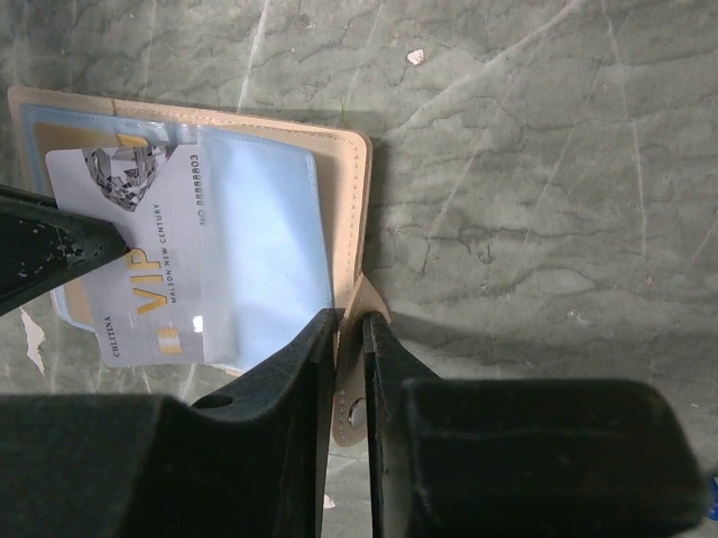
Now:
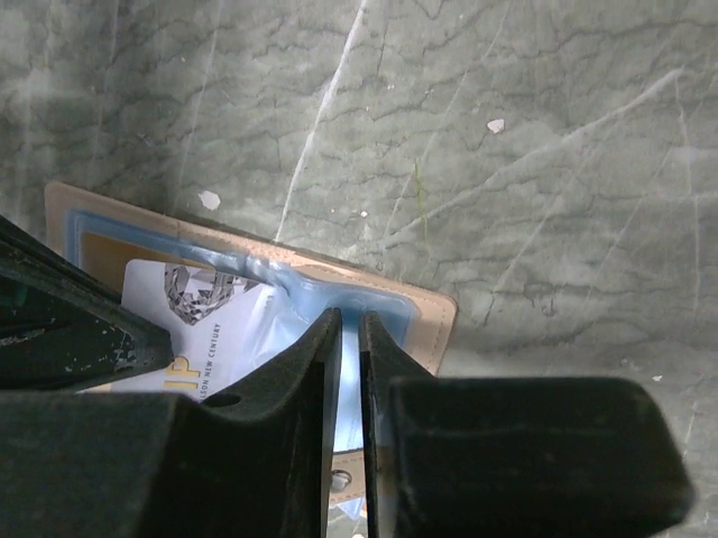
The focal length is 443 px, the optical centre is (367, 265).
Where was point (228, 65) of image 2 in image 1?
[168, 18]
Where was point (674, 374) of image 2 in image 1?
[627, 329]
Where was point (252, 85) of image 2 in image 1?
[191, 36]
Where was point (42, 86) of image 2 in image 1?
[23, 53]
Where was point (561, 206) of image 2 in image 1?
[489, 141]
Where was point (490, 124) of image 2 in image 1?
[410, 56]
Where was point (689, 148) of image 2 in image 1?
[621, 66]
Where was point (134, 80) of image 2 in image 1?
[94, 40]
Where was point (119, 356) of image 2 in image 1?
moved
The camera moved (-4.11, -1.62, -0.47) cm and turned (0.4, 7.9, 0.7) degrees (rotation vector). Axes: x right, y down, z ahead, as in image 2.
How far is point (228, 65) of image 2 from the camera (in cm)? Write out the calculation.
Match in image 1: (168, 18)
Lens distortion: small
Corrected for the turn = (168, 18) rotated by (-0.4, -7.9, -0.7) degrees = (87, 6)
Disparity in x = 87 - 228 = -141 px
Pixels from centre = 87 - 367 = -280 px
Depth = (focal length * move right - pixels from centre * move ahead) / disparity = (443 * (-4.11) - (-280) * (-0.47)) / (-141) = (-1820.73 - 131.6) / (-141) = -1952.33 / (-141) = 13.8 cm
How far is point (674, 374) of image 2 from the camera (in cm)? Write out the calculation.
Match in image 1: (627, 329)
Lens distortion: small
Corrected for the turn = (627, 329) rotated by (-0.4, -7.9, -0.7) degrees = (551, 325)
Disparity in x = 551 - 674 = -123 px
Pixels from centre = 551 - 367 = 184 px
Depth = (focal length * move right - pixels from centre * move ahead) / disparity = (443 * (-4.11) - 184 * (-0.47)) / (-123) = (-1820.73 - (-86.48)) / (-123) = -1734.25 / (-123) = 14.1 cm
